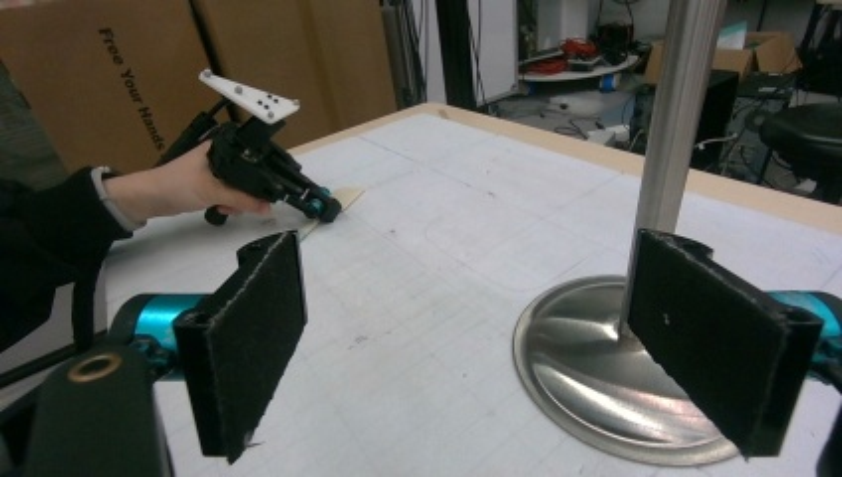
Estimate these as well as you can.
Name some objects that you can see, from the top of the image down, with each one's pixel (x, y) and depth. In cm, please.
large cardboard box: [773, 52], 226.8 cm
small cardboard box: [775, 52], 227.6 cm
large cardboard box: [328, 56], 186.8 cm
large cardboard box: [108, 82], 158.3 cm
black stool: [809, 138], 94.1 cm
round metal stand: [602, 386], 24.7 cm

